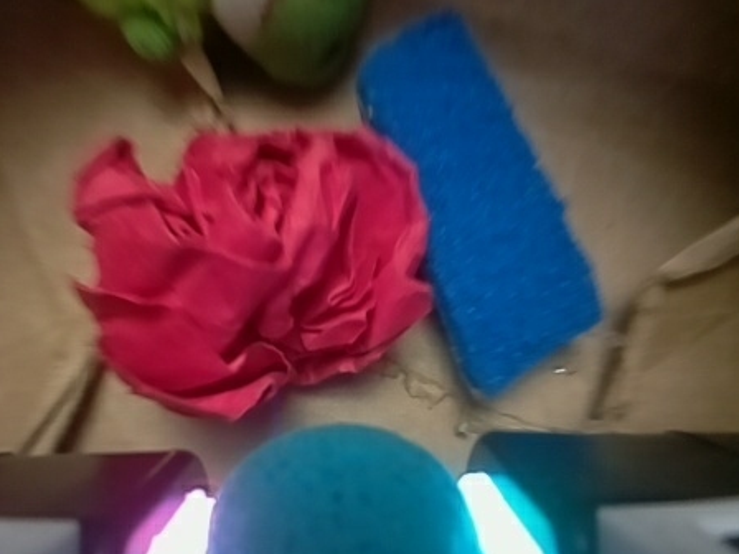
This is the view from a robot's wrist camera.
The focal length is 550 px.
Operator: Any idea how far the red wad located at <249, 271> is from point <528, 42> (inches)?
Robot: 3.6
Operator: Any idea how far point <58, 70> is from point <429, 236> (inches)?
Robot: 3.9
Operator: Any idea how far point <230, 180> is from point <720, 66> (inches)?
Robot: 4.5
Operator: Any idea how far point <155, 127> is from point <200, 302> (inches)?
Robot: 2.6
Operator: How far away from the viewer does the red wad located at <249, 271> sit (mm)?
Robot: 75
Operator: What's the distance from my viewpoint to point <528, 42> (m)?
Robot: 0.128
